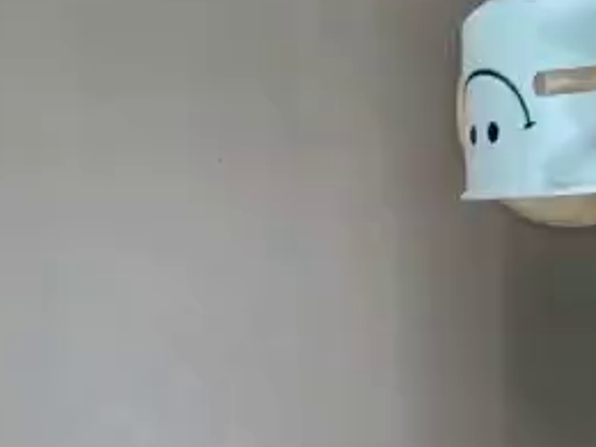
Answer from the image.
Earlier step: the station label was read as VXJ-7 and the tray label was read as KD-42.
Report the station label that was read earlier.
The station label was read as VXJ-7.
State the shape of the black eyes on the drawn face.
The eyes are small ovals.
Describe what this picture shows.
A white cup-like object with an upside-down smiley face and light wood-coloured parts sits at the upper right, against a plain greyish surface.
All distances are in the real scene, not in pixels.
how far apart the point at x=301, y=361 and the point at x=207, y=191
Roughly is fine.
13 cm
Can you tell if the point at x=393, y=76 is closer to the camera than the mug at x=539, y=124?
No
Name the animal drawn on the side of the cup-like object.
It isn't an animal that's drawn there but a simple smiley face with two eyes and a curved mouth.
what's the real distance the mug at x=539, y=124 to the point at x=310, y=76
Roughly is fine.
25 cm
